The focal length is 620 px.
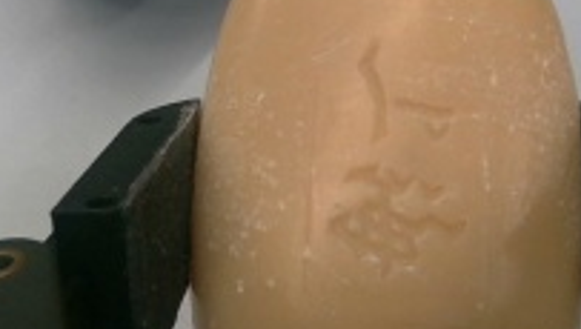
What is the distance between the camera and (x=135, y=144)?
86 mm

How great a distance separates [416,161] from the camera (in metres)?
0.076

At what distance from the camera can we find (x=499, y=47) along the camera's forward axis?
0.082 meters

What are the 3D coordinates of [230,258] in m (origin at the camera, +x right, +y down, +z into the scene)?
(-0.008, 0.012, 0.082)

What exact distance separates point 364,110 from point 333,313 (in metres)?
0.025

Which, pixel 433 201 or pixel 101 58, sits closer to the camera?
pixel 433 201

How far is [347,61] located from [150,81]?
146 millimetres

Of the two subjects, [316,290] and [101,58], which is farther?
[101,58]

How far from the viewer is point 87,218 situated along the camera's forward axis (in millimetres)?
71

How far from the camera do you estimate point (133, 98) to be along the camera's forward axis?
0.213 metres

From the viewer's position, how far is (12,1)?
230 millimetres

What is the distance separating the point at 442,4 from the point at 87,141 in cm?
15.5

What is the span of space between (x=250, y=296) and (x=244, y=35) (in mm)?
36

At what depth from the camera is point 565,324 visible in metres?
0.080

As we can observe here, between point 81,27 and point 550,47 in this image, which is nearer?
point 550,47

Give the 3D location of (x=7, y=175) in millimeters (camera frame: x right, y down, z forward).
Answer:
(-91, 4, 209)

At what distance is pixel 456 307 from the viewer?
0.242 feet

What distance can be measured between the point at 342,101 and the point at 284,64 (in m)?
0.010

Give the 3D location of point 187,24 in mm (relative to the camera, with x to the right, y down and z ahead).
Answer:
(-35, -49, 221)

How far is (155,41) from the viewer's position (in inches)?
8.64
